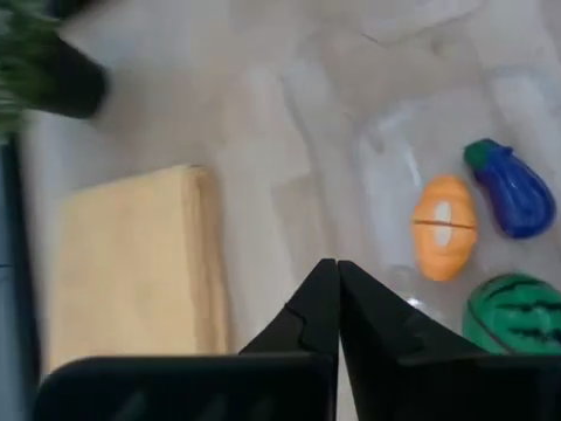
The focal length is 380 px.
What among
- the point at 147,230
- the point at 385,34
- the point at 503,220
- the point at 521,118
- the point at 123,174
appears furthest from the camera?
the point at 123,174

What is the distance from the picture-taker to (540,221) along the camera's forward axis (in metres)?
0.21

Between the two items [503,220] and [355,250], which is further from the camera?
[355,250]

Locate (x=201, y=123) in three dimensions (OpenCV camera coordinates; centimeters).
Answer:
(-7.1, -7.9, 35.1)

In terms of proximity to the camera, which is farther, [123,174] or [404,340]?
[123,174]

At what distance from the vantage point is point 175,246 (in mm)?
327

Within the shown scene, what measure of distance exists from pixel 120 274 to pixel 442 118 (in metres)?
0.30

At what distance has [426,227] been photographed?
0.766 feet

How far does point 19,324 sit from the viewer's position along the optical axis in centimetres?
40.9

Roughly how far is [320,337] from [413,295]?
22.3cm

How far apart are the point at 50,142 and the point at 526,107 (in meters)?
0.46

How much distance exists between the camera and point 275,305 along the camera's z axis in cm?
30.8

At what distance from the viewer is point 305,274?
299 mm

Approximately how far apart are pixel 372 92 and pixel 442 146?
0.223 feet

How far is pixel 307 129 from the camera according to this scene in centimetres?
30.8

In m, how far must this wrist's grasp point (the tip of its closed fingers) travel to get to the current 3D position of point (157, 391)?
0.08

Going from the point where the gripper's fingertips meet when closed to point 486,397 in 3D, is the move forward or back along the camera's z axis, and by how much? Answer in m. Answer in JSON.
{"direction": "back", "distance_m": 0.073}

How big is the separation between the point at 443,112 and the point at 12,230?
0.45 meters

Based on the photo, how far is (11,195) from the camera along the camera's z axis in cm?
44.2

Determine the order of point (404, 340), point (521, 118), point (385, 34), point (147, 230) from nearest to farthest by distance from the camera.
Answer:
1. point (404, 340)
2. point (521, 118)
3. point (385, 34)
4. point (147, 230)

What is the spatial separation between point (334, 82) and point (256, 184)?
0.10 m

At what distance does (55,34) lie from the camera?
355 millimetres

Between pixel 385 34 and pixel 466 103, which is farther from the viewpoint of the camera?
pixel 385 34

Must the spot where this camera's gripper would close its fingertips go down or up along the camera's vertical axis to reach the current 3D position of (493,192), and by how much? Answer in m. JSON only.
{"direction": "up", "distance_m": 0.031}

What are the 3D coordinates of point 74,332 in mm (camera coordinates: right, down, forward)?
(-191, 114, 361)

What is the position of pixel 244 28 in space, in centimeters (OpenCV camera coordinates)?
(-3.1, -16.2, 34.0)

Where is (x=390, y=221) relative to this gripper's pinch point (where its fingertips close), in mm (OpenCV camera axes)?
(64, -12, 166)
